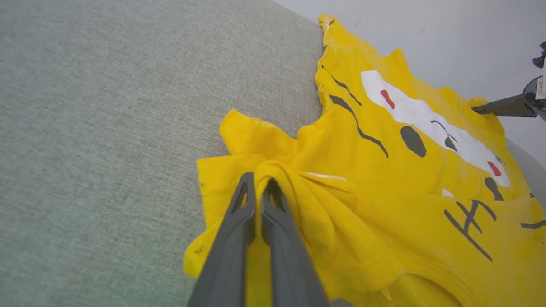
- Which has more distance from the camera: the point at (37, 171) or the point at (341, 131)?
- the point at (341, 131)
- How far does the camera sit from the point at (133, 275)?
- 91 millimeters
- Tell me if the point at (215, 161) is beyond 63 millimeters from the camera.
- yes
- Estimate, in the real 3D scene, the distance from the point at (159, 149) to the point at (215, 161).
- 33 millimeters
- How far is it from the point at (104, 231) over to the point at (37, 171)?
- 42 millimeters
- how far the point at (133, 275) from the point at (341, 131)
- 153 millimeters
